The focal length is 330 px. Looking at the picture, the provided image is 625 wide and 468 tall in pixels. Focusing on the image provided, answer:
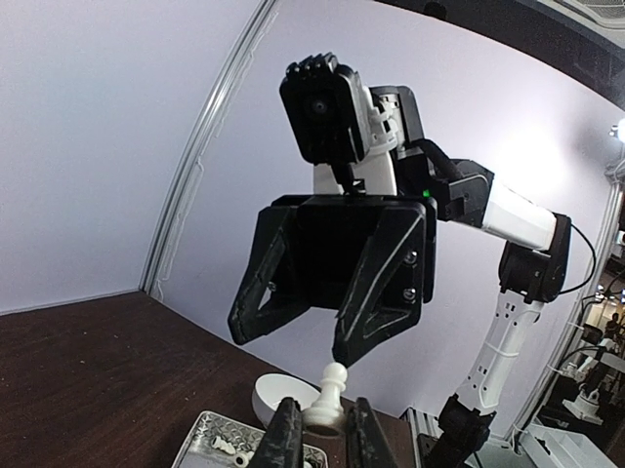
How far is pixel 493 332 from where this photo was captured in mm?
434

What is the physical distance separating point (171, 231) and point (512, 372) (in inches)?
35.57

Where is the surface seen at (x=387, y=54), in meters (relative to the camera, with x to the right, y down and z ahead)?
(0.158, -0.455, 0.689)

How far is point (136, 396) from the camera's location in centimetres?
38.2

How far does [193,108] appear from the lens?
2.359 ft

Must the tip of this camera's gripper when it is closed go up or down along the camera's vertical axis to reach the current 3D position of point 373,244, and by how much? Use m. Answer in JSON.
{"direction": "up", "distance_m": 0.053}

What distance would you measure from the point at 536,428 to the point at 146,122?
1.192 m

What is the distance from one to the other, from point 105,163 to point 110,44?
0.227m

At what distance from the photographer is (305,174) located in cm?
73.0

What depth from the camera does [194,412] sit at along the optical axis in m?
0.413

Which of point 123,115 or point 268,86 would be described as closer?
point 123,115

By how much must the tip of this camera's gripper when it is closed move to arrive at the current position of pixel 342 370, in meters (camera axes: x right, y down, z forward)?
(0.006, -0.012, 0.009)

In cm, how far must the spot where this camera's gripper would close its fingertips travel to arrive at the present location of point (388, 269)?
6.6

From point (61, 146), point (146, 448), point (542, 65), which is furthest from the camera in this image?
point (542, 65)

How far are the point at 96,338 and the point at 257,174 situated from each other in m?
0.500

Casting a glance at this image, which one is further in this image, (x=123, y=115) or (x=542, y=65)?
(x=542, y=65)

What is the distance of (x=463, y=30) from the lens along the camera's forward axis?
2.136 feet

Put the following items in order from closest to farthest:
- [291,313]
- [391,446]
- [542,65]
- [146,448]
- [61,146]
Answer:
[291,313], [146,448], [61,146], [391,446], [542,65]

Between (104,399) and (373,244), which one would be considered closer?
(373,244)

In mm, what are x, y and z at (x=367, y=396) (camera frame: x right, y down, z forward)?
(107, 354, 702)

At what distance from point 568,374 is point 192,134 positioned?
1479mm

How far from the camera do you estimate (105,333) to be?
484 millimetres

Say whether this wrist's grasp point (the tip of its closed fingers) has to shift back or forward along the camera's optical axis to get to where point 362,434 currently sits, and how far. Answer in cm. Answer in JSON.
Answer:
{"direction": "back", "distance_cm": 2.3}

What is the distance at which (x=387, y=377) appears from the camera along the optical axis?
0.694 meters

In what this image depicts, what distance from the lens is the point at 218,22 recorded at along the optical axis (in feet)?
2.104

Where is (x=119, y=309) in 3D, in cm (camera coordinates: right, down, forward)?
(-42.4, 13.9, 59.4)

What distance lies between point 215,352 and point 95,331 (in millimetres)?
245
